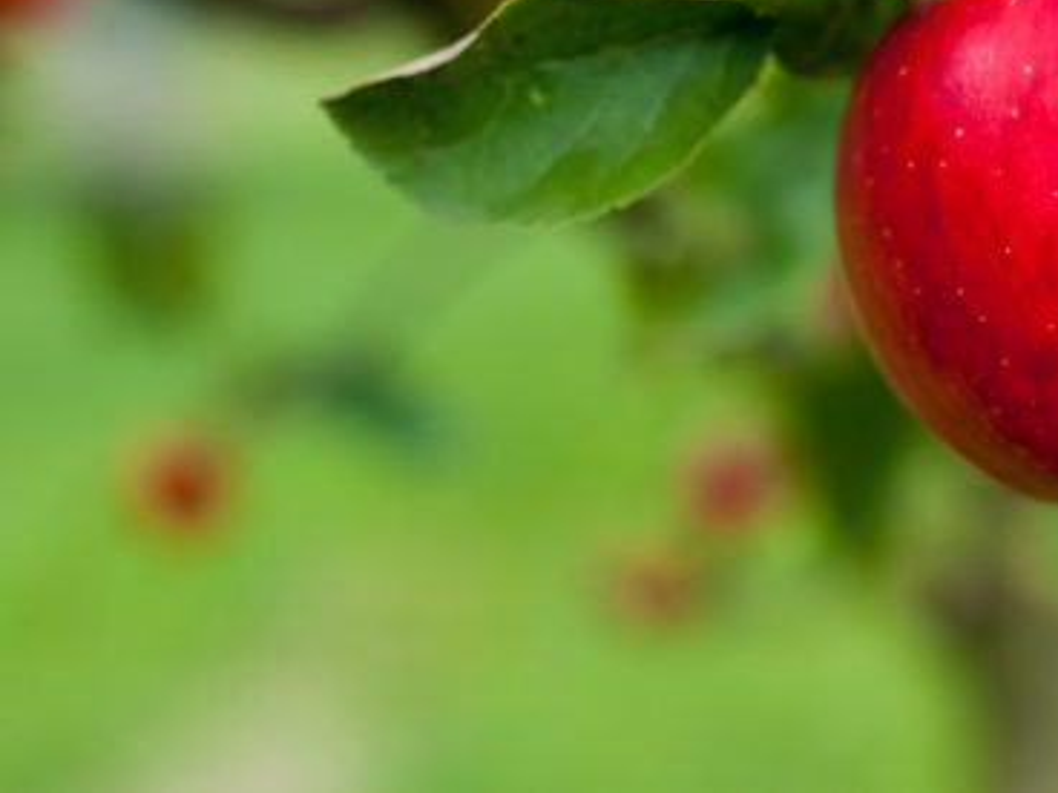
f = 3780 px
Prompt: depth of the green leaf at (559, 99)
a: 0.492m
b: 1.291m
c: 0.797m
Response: a

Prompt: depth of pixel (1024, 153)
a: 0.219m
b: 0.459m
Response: b

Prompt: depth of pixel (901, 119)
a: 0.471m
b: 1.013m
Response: a

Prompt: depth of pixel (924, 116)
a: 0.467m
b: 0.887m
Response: a

